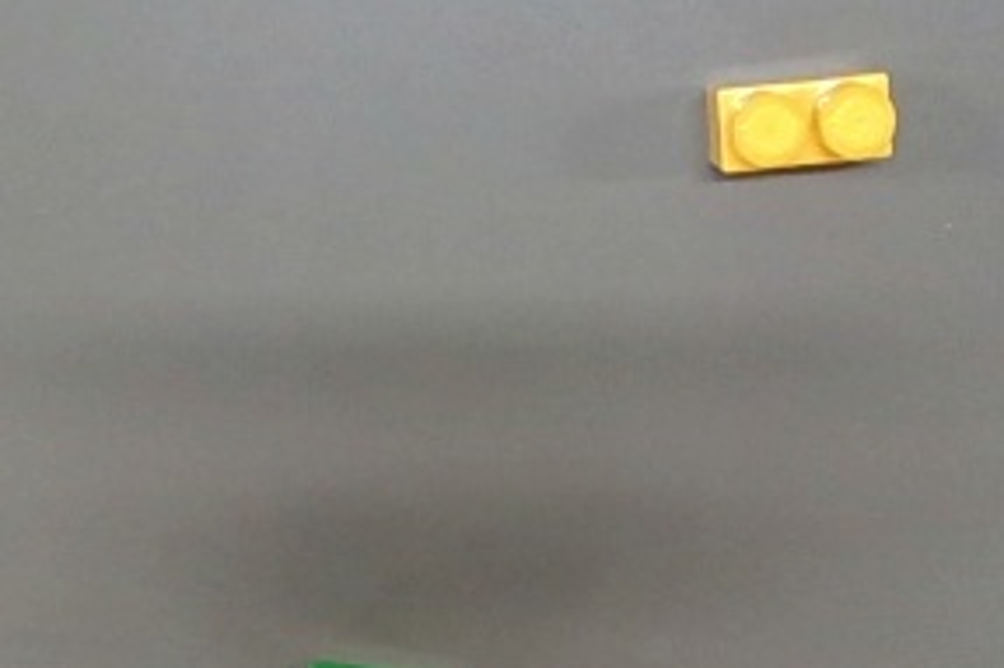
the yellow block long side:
6.3 cm
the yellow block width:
3.1 cm
